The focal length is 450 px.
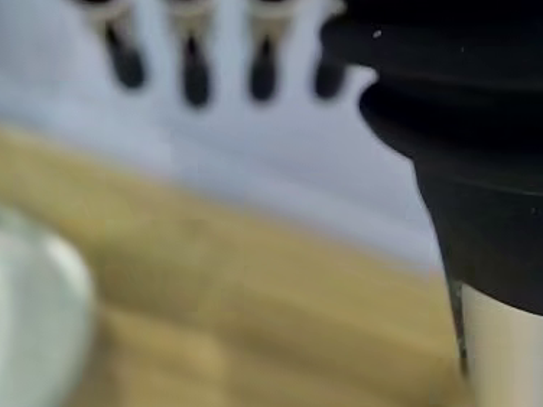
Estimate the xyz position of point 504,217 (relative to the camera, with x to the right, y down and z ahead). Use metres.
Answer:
(0.042, 0.002, 0.083)

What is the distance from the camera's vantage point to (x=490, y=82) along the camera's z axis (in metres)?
0.06

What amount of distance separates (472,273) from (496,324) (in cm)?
1.2

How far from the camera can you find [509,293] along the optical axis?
9.1 centimetres

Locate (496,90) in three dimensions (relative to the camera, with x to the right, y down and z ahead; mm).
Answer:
(33, -17, 67)

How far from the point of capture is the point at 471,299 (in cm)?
10.0

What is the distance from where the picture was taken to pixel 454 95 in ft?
0.24

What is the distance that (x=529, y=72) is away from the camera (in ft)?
0.19

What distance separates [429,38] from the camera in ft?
0.21

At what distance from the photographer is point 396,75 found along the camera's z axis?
7.5 centimetres

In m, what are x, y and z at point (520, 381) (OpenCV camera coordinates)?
(0.052, 0.037, 0.100)

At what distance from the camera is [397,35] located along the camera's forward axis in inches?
2.62

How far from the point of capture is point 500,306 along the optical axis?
95 millimetres
